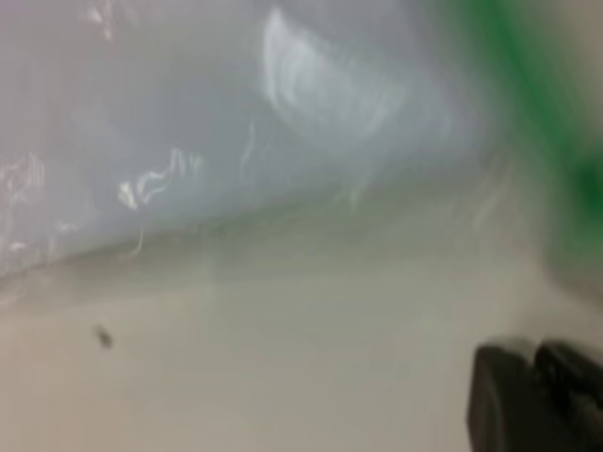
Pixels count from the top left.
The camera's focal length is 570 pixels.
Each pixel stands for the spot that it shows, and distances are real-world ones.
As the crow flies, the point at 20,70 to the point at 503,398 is 16.8 cm.
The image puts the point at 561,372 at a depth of 11.4 cm.
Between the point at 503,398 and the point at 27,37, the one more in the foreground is the point at 503,398.
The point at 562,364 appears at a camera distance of 11.4 cm.
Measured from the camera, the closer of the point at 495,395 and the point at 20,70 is the point at 495,395.
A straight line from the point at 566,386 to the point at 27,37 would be 17.8 cm long.
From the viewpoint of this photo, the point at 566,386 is 11.1 cm away.
